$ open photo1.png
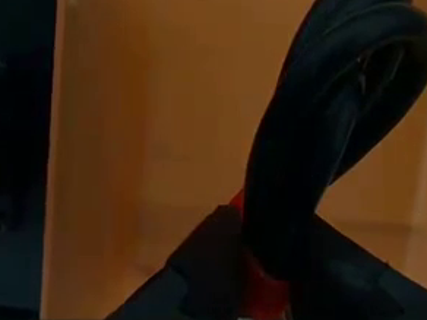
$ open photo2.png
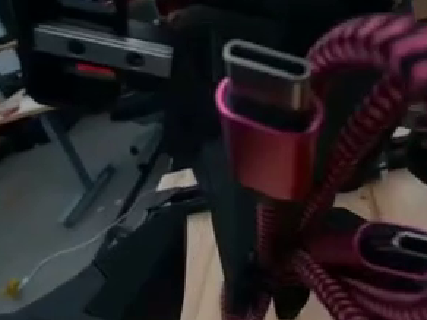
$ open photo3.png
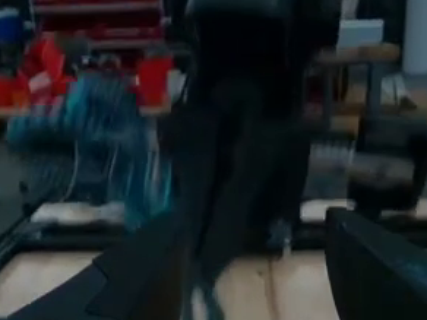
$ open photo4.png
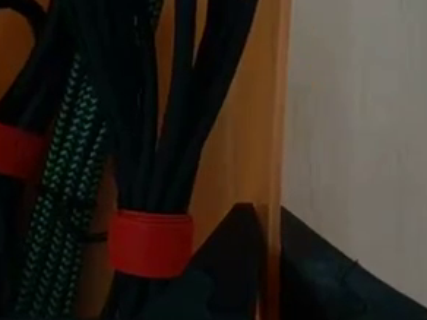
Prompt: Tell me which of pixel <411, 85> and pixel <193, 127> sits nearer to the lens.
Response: Pixel <193, 127>.

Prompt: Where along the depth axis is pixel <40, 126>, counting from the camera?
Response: About 126 mm.

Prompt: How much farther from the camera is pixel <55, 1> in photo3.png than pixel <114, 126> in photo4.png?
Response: 3838 mm.

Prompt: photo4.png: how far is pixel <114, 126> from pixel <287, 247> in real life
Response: About 55 mm.

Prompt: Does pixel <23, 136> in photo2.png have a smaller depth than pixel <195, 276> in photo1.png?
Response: Nope.

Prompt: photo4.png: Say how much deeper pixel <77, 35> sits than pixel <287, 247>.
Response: About 35 mm.

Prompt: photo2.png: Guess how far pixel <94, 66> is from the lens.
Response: About 164 mm.

